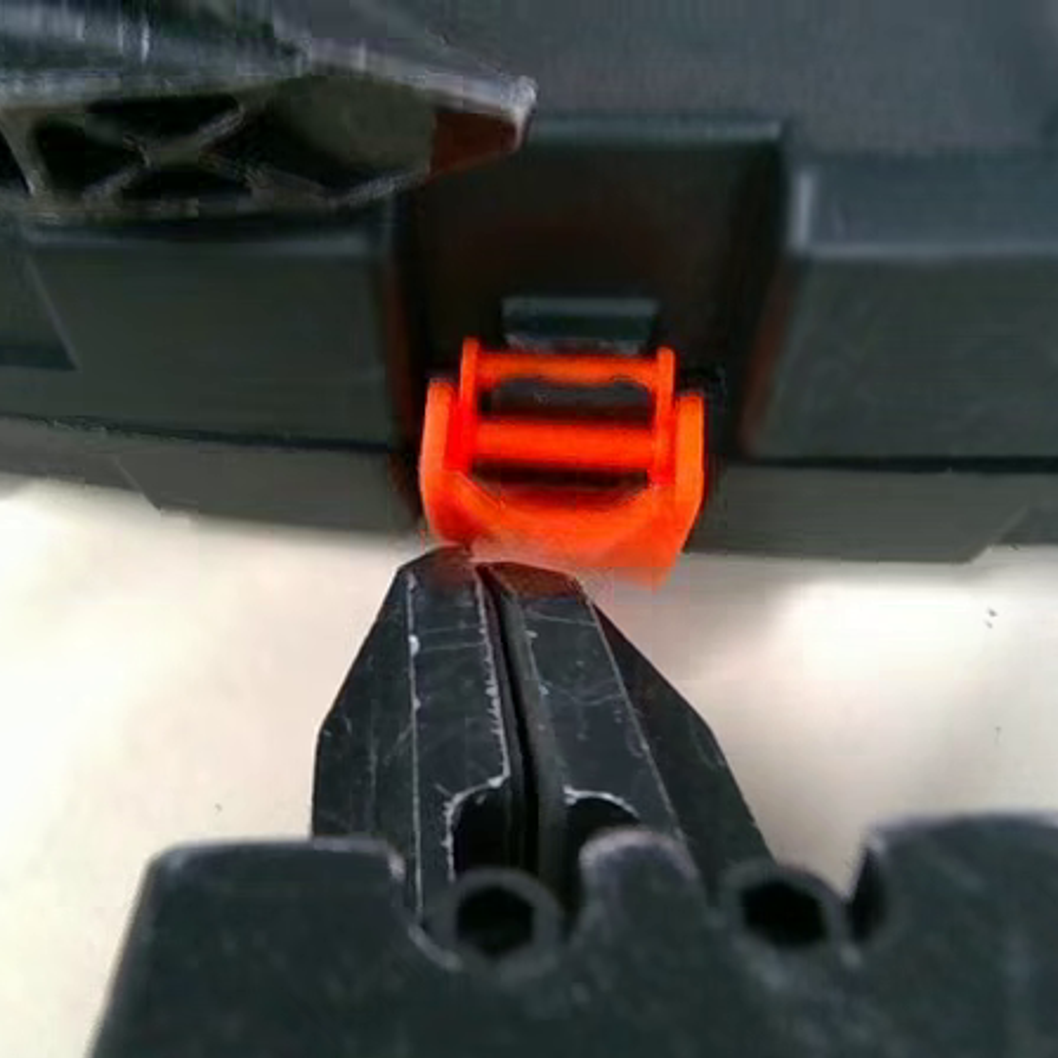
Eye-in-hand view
### how wide would u say the orange latch seen at x=563, y=459 is
No need to be exact. Answer in a sentence.
The width of the orange latch seen at x=563, y=459 is 3 cm.

### Give me the range from the camera to the orange latch seen at x=563, y=459. No need to be exact. Answer in a sentence.
The depth of the orange latch seen at x=563, y=459 is 10 cm.

